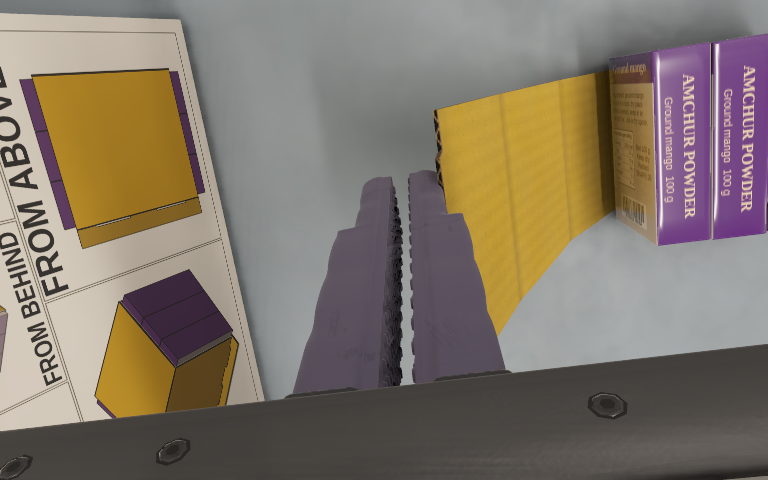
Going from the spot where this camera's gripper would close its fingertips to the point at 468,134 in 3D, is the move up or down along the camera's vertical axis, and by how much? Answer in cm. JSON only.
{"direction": "up", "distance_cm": 2.6}

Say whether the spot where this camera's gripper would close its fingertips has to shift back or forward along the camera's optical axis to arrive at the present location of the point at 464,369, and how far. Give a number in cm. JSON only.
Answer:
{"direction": "back", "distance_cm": 11.2}

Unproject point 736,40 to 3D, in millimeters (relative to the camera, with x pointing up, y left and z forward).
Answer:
(110, -195, 299)

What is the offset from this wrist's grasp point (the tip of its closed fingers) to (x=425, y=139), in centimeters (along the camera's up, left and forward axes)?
(6.0, -2.2, 19.1)

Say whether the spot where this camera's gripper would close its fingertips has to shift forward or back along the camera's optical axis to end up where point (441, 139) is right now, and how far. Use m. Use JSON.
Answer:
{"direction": "back", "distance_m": 0.023}

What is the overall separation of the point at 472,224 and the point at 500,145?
0.170 feet

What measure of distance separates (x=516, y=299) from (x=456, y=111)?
4.16 inches

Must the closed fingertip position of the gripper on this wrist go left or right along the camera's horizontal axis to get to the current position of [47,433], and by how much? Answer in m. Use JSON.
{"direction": "left", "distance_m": 0.060}

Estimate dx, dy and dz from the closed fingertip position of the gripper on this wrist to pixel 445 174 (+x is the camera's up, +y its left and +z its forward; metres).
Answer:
(0.009, -0.013, -0.021)

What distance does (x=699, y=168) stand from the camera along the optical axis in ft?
1.046

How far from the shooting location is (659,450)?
0.203ft

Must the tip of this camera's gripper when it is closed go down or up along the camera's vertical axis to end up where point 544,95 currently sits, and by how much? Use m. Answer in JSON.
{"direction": "up", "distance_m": 0.065}

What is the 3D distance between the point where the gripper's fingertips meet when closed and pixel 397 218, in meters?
0.017

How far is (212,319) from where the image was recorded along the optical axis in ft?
1.358

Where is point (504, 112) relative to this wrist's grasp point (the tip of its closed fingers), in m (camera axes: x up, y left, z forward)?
(0.044, -0.047, 0.040)

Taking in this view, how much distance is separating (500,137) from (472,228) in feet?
0.183

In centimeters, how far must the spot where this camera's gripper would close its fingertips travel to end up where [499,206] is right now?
5.3

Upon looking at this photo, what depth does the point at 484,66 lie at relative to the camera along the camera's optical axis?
38.3 cm

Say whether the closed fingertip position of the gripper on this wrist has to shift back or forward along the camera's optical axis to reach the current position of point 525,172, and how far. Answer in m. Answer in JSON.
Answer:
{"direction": "forward", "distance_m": 0.065}

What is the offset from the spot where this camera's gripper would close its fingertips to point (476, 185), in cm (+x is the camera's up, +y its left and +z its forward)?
(0.7, -2.8, 0.6)
